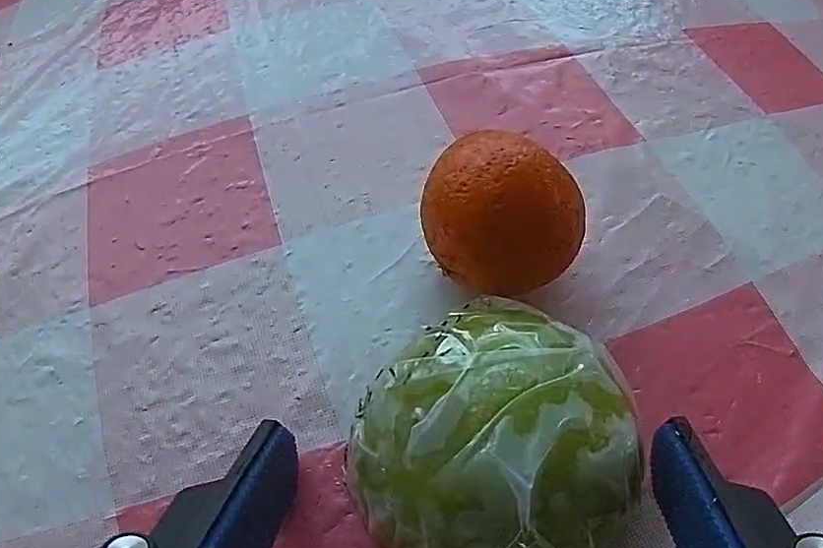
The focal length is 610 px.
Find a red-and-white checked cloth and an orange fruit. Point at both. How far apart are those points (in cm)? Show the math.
Red-and-white checked cloth: at (78, 88), depth ≈ 18.5 cm
Orange fruit: at (499, 204), depth ≈ 12.2 cm
Offset across the image ≈ 16.6 cm
Depth offset = 18.5 - 12.2 = 6.3 cm
Distance = √(offset across the image² + depth offset²) = √(16.6² + 6.3²) = 17.8 cm
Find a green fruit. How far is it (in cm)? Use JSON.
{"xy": [493, 448], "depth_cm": 9.4}
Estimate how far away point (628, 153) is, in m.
0.179
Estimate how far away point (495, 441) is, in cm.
9.4
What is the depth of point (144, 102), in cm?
18.1
